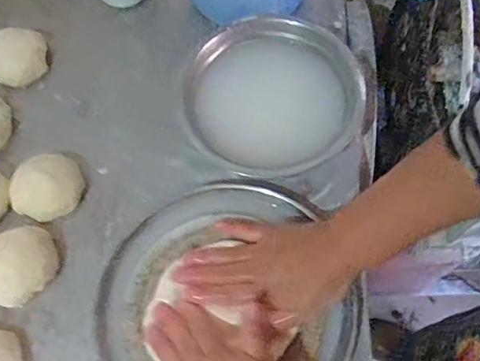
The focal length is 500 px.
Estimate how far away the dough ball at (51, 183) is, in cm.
51.9
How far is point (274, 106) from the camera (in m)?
0.519
